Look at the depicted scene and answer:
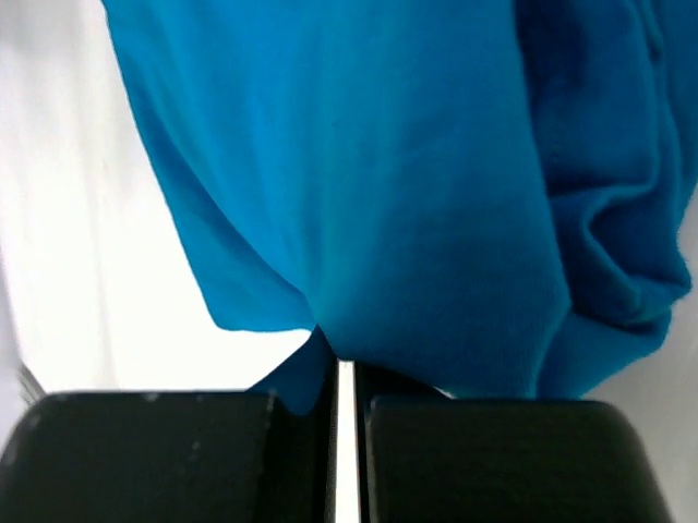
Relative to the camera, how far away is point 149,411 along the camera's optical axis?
0.118 ft

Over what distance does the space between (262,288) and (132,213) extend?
140mm

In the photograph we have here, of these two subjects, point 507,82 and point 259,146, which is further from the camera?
point 259,146

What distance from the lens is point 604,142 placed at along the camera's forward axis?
0.10 m

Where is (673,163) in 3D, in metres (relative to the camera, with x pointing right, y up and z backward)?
(0.069, 0.020, -0.091)

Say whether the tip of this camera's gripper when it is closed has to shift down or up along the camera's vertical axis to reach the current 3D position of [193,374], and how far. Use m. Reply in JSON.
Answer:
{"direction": "down", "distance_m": 0.051}

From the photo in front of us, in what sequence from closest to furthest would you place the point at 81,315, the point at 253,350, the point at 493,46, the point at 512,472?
the point at 512,472
the point at 493,46
the point at 253,350
the point at 81,315

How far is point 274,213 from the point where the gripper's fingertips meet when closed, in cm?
4.1

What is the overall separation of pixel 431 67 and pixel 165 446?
88mm

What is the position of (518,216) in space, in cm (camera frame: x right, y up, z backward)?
(3.6, 0.9, -9.3)

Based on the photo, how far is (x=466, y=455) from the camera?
33mm

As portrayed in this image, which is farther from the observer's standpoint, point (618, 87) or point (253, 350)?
point (253, 350)

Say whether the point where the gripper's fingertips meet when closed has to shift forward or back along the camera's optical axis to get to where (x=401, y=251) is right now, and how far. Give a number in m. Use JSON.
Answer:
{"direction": "back", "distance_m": 0.049}

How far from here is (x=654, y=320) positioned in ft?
0.32

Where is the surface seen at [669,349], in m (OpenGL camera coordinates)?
(0.074, -0.021, -0.098)

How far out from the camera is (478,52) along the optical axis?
0.09m

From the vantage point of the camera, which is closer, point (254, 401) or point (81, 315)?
point (254, 401)

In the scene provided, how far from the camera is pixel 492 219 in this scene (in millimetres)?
94

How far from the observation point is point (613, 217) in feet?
0.33

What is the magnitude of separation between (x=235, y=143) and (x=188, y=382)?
0.17 meters

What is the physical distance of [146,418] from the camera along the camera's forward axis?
0.04 meters

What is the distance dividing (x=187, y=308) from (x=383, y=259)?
171 mm

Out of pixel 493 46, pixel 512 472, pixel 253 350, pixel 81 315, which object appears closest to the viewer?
pixel 512 472

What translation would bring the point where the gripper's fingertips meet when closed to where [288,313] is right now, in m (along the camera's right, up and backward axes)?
(-0.021, -0.003, -0.011)

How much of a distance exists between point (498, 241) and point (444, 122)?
0.03 m

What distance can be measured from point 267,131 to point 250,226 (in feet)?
0.11

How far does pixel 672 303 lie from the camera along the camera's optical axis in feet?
0.31
